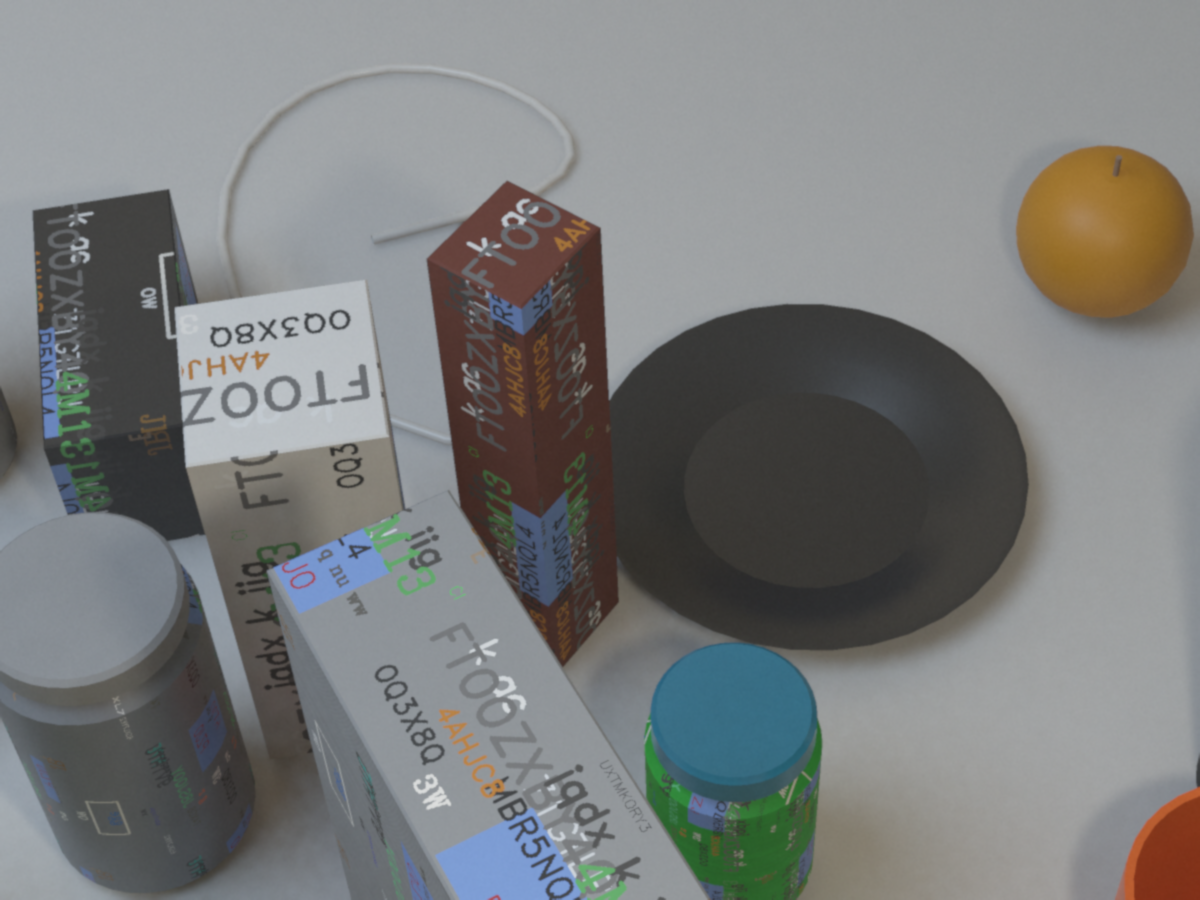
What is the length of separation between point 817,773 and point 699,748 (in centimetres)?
4.7

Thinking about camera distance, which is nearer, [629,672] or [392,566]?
[392,566]

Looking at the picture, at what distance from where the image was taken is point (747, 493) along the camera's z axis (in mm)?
951

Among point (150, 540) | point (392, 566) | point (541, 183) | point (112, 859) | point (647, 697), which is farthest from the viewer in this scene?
point (541, 183)

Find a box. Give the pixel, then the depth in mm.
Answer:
(532, 404), 771 mm

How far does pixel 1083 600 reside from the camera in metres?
0.918

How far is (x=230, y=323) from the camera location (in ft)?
2.546

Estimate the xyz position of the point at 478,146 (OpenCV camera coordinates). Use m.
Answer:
(-0.058, -0.144, 1.088)

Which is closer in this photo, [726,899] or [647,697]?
[726,899]

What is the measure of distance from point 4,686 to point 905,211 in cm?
48.5

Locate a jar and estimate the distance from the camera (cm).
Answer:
[737, 769], 75.4 cm

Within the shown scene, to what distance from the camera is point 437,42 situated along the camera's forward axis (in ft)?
3.722

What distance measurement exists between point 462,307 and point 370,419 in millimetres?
48

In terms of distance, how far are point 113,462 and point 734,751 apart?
0.294 metres

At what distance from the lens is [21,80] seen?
112.8 cm

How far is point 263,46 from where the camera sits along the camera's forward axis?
113.7cm

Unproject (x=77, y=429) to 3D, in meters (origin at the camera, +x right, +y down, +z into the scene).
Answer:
(-0.204, -0.008, 0.896)

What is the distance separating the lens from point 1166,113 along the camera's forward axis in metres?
1.087

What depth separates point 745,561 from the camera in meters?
0.930
